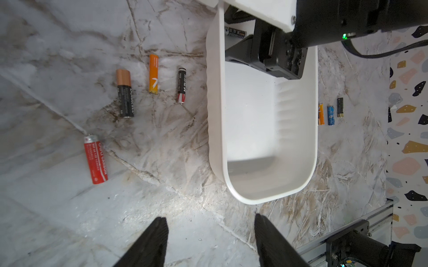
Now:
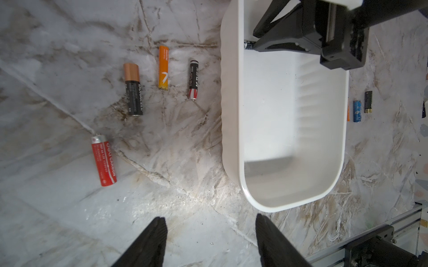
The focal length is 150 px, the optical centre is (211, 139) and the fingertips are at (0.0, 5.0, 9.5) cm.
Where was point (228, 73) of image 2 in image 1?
[212, 80]
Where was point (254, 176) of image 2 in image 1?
[239, 175]
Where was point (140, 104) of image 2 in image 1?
[131, 106]
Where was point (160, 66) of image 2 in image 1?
[150, 73]
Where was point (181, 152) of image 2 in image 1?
[170, 152]
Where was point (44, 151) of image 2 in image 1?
[36, 151]
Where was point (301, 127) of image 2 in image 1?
[281, 129]
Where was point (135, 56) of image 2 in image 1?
[127, 63]
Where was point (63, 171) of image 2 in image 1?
[55, 170]
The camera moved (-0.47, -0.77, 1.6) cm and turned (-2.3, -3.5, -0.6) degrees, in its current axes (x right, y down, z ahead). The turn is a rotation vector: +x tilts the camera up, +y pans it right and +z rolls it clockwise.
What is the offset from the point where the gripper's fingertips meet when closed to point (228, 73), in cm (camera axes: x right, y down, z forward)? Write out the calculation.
Same point in image 1: (212, 80)
Lens distortion: small
With the camera's turn undone = (212, 80) rotated by (2.3, 3.5, 0.6) degrees = (222, 73)
Parallax in x = 222 - 228 = -6 px, too small to triangulate
Estimated depth: about 15.7 cm
Right of the camera: about 1.8 cm
Down from the camera: about -6.4 cm
Offset = (right, down, depth) - fingertips = (1.8, -6.4, 15.7) - (0.0, 5.0, 9.5) = (1.8, -11.4, 6.2) cm
Between the fingers? no
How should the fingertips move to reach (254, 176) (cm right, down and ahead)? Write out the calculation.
Same point in image 1: (239, 175)
Lens distortion: small
With the camera's turn undone = (239, 175) rotated by (2.3, 3.5, 0.6) degrees = (248, 169)
Parallax in y = 169 - 176 = -7 px, too small to triangulate
Estimated depth: about 22.5 cm
Right of the camera: about 6.4 cm
Down from the camera: about 5.3 cm
Offset = (right, down, depth) - fingertips = (6.4, 5.3, 22.5) - (0.0, 5.0, 9.5) = (6.4, 0.3, 13.0) cm
Between the fingers? no
